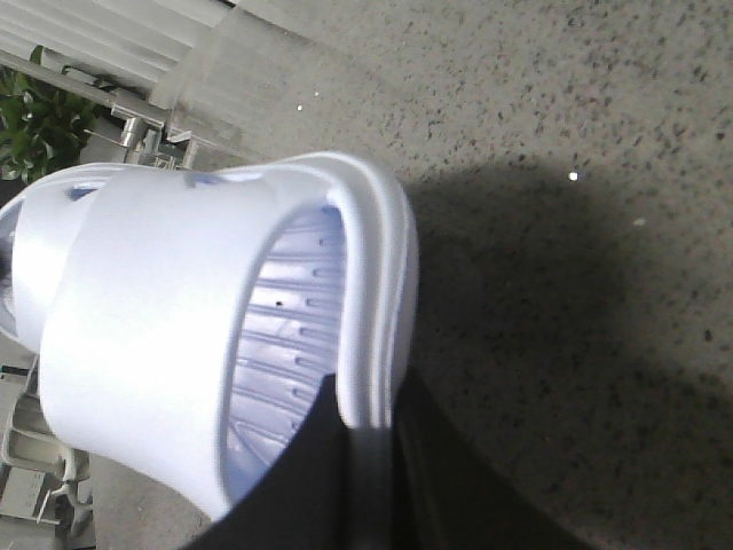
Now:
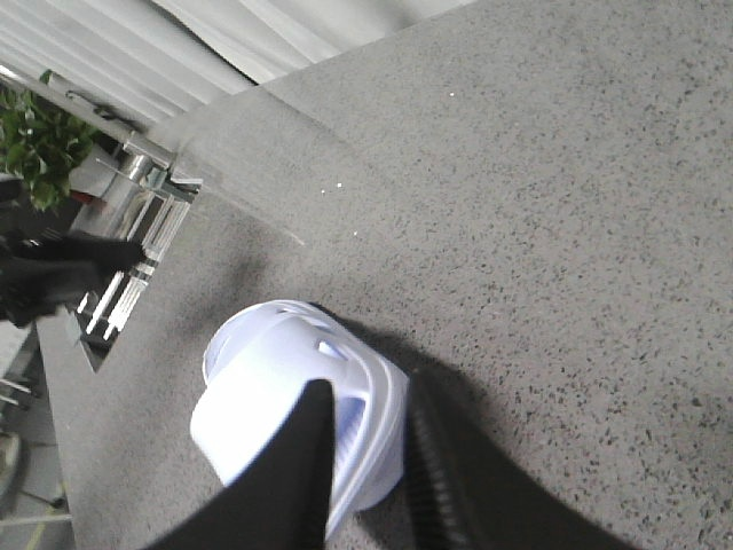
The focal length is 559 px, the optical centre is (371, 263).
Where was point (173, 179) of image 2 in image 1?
[170, 138]
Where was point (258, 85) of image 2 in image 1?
[235, 6]
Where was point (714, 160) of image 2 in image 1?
out of view
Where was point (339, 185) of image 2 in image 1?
[317, 93]
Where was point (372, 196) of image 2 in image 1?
[355, 95]
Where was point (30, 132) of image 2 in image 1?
[30, 116]
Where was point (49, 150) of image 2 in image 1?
[54, 132]
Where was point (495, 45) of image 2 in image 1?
out of view
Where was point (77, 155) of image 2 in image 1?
[83, 133]
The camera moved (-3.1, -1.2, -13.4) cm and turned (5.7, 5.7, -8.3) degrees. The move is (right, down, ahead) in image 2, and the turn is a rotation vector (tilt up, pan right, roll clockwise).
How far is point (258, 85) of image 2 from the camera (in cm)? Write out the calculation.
Same point in image 1: (235, 6)
Lens distortion: small
Without the rotation = (235, 6) rotated by (-5.7, -5.7, 8.3) degrees = (216, 45)
Parallax in x = 216 - 258 = -42 px
Pixels from centre = 216 - 371 = -155 px
Depth = (focal length * move right - pixels from centre * move ahead) / parallax = (559 * (-3.1) - (-155) * (-13.4)) / (-42) = (-1732.9 - 2077) / (-42) = -3809.9 / (-42) = 90.7 cm
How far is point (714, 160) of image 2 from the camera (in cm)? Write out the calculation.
Same point in image 1: out of view, so can't triangulate
Depth ~ 25.3 cm
